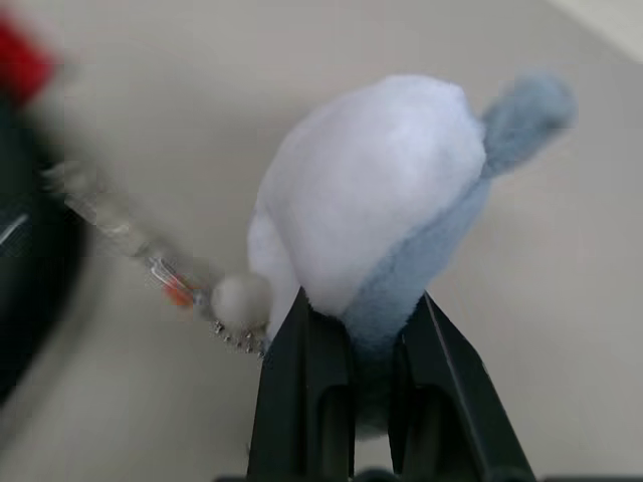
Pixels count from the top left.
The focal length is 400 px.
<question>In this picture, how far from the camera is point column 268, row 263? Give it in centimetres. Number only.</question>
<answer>9.8</answer>
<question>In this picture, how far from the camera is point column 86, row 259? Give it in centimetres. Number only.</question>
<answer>12.4</answer>
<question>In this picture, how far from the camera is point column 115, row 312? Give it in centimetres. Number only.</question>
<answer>12.0</answer>
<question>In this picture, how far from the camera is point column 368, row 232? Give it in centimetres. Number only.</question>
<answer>6.2</answer>
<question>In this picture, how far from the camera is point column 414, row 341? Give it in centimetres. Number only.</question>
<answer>6.2</answer>
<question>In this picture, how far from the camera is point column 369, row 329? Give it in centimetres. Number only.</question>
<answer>6.5</answer>
